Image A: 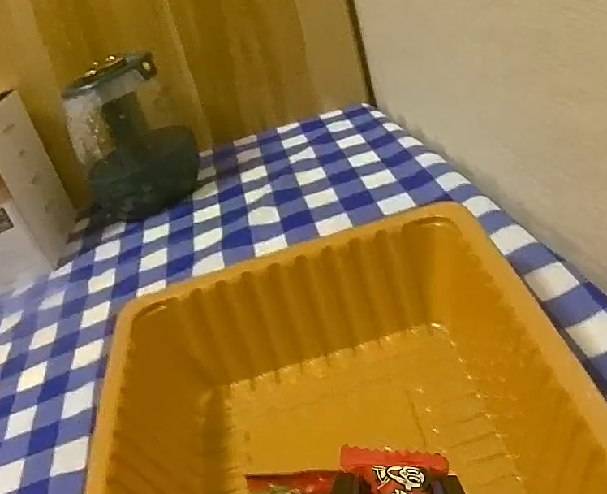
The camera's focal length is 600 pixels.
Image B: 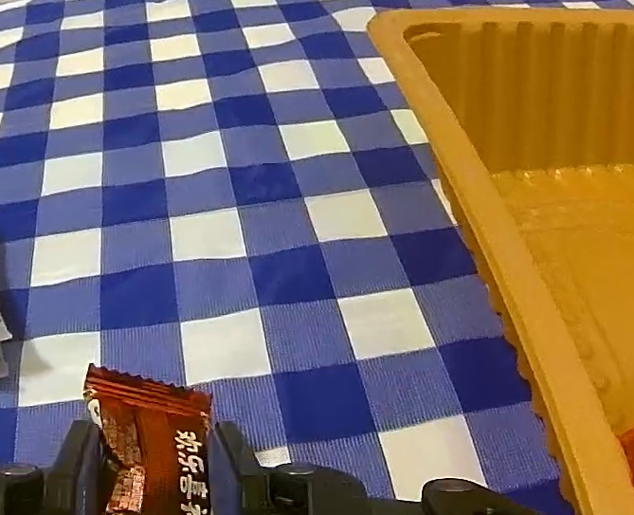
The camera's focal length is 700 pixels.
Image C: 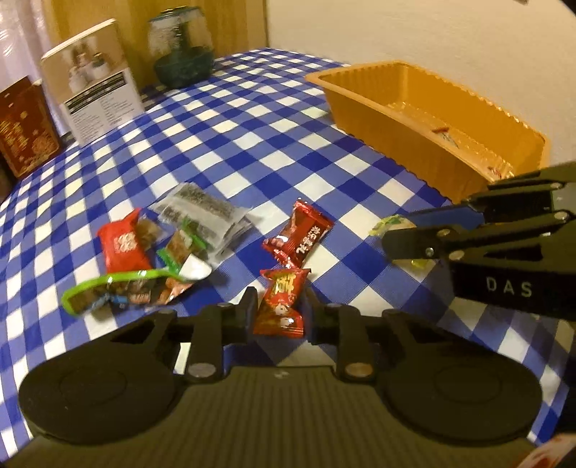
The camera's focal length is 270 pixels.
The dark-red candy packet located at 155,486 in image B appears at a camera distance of 5.1 inches.
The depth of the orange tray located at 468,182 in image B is 7.6 inches.
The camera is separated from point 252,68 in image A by 28.6 inches.
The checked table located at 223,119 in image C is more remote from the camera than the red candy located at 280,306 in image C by 8.0 inches.
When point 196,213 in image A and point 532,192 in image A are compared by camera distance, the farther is point 196,213 in image A.
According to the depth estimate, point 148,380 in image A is 12.9 inches from the camera.
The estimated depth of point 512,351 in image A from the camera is 10.3 inches.
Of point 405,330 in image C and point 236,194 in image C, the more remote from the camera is point 236,194 in image C.
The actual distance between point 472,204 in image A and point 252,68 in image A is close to 14.6 inches.
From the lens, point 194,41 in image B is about 15.7 inches away.
